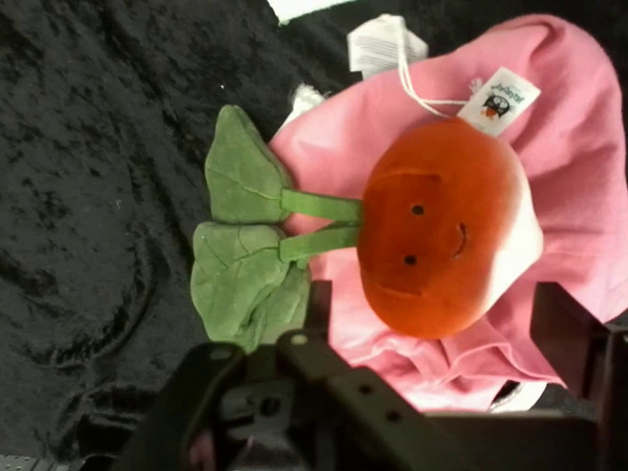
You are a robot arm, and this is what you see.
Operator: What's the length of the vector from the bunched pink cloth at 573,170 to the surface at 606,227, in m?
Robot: 0.030 m
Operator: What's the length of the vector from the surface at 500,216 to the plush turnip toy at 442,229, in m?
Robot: 0.020 m
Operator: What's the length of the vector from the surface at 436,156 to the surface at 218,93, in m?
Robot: 0.142 m
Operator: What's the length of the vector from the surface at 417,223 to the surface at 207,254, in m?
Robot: 0.120 m
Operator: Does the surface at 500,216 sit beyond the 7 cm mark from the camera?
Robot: Yes
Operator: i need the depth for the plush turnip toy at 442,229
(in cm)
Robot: 16.2 cm
